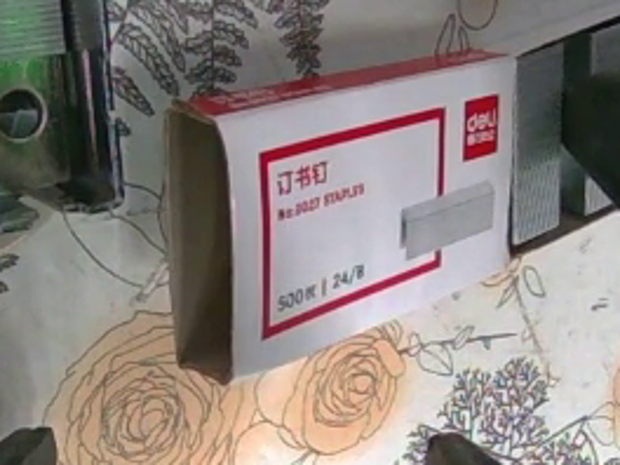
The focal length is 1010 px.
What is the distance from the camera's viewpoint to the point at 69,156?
0.342ft

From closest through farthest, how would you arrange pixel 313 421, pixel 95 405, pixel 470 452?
pixel 470 452, pixel 95 405, pixel 313 421

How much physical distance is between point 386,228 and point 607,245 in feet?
0.28

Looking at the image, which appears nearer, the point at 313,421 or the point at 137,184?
the point at 137,184

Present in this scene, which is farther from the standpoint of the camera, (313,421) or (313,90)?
(313,421)

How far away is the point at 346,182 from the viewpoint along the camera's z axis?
0.15 metres

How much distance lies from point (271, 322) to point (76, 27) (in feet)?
0.18

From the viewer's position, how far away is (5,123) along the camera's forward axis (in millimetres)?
101

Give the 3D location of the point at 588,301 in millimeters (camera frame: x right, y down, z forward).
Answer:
(62, 16, 227)

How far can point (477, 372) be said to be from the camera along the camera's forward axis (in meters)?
0.21

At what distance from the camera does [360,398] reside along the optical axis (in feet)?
0.63

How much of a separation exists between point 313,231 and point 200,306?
0.02 metres

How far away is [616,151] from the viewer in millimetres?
179

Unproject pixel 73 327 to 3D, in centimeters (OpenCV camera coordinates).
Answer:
(-3.5, 1.4, 14.9)

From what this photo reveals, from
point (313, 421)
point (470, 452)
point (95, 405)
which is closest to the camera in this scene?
point (470, 452)

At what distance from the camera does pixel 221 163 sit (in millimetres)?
131

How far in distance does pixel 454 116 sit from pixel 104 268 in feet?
0.20

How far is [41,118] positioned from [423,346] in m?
0.11

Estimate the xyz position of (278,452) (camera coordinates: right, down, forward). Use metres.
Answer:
(-0.006, 0.040, 0.182)

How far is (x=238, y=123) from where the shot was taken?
131 millimetres

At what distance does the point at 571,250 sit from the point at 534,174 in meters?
0.03

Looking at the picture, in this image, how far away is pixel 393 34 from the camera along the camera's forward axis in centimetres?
17.1

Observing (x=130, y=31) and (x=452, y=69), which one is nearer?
(x=130, y=31)
